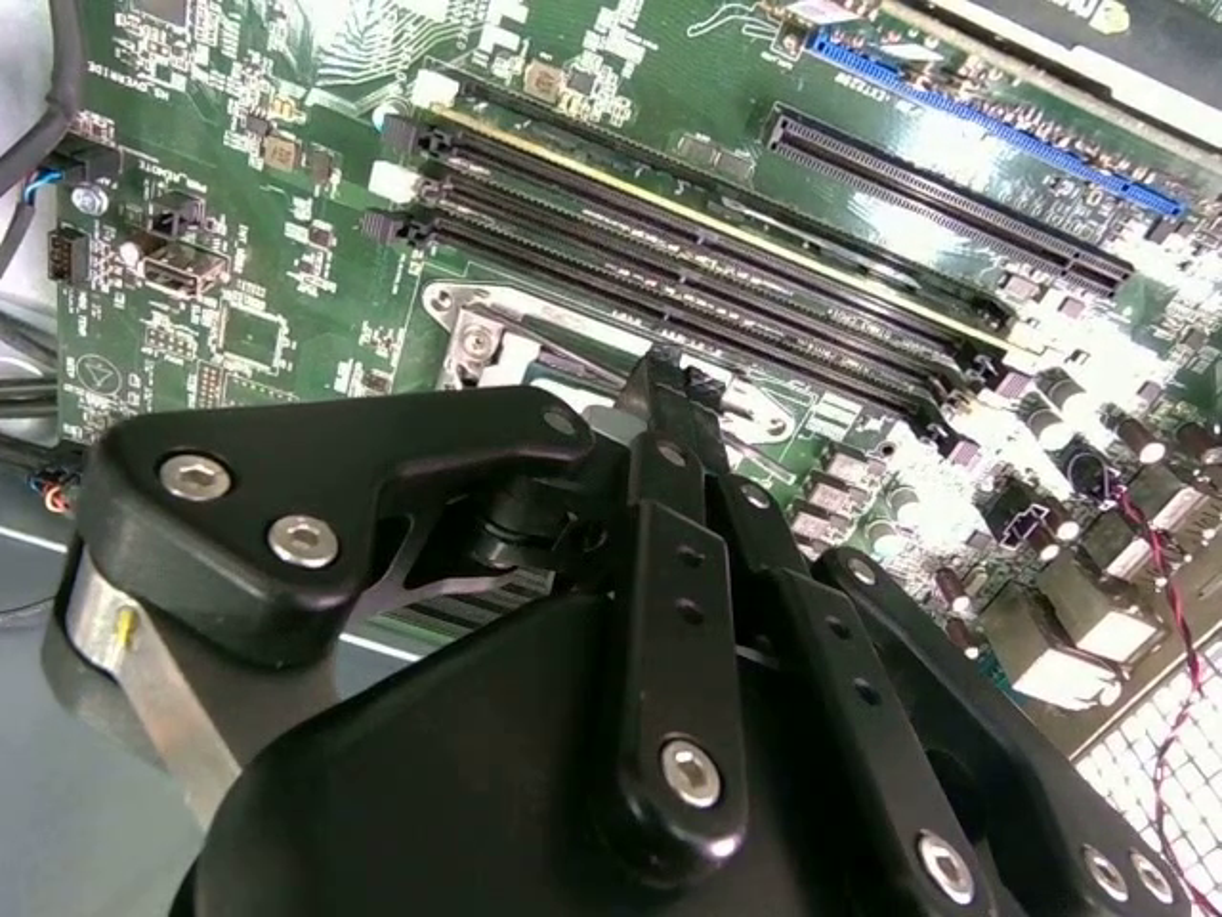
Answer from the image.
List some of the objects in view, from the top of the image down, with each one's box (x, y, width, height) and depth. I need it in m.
green motherboard: [52, 0, 1170, 613]; 0.178 m
black cable: [0, 0, 86, 193]; 0.158 m

